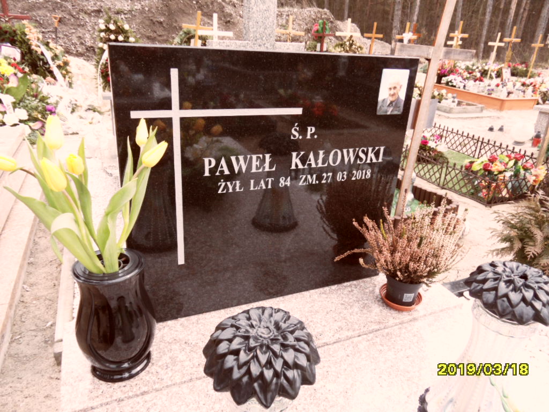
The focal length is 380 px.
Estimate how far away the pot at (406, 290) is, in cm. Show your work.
Opposite edges: (386, 277), (422, 285)
Real span ≈ 11.7 cm
Span in pixels = √((422 - 386)² + (285 - 277)²) = 37 px
Distance = focal length · real span / span in pixels = 380 · 11.7 / 37 = 120.2 cm
